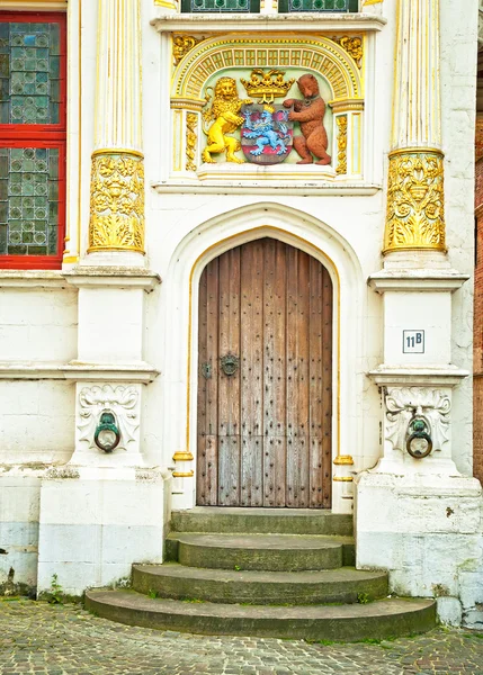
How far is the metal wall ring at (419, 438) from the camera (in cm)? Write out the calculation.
Endpoints: (419, 415), (419, 459)
Actual size ≈ 39.5 cm
Size in the image = 459 - 415 = 44 px
Focal length ≈ 1040 px
Distance from the camera = focal length * actual size / size in the image = 1040 * 39.5 / 44 = 933.6 cm
